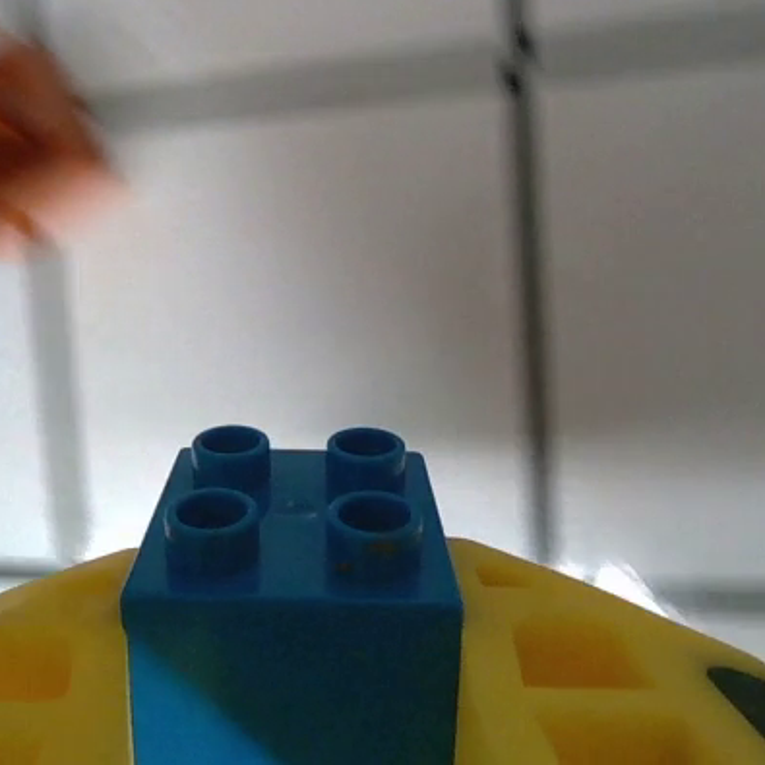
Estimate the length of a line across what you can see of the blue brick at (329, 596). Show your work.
Physical size ≈ 2.7 cm
Opposite edges: (122, 596), (459, 596)
Size in the image = 459 - 122 = 337 px
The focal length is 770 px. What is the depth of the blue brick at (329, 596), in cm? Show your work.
Distance from the camera = focal length * physical size / size in the image = 770 * 2.7 / 337 = 6.2 cm
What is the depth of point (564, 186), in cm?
13.8
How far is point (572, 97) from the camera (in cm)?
13.7
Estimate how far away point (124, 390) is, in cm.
16.4
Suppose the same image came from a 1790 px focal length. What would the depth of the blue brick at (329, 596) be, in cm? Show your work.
Distance from the camera = focal length * physical size / size in the image = 1790 * 2.7 / 337 = 14.3 cm
